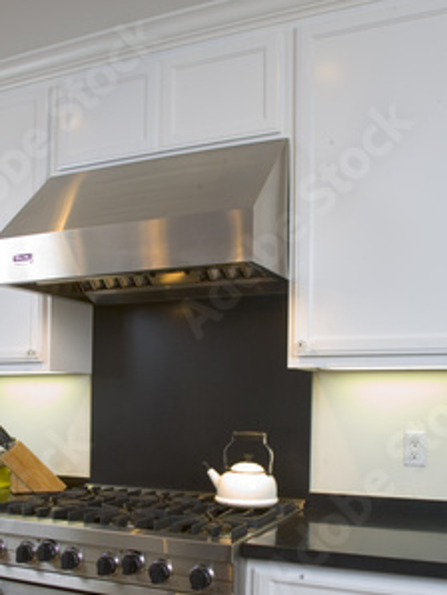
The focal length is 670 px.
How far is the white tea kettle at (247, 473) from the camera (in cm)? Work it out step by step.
Opposite edges: (241, 431), (241, 508)
True span ~ 24.1 cm
Span in the image = 508 - 431 = 77 px
Distance from the camera = focal length * true span / span in the image = 670 * 24.1 / 77 = 209.7 cm
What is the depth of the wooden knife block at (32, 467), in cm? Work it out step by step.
Opposite edges: (13, 444), (62, 491)
True span ~ 25.3 cm
Span in the image = sqrt((62 - 13)**2 + (491 - 444)**2) = 68 px
Distance from the camera = focal length * true span / span in the image = 670 * 25.3 / 68 = 249.3 cm
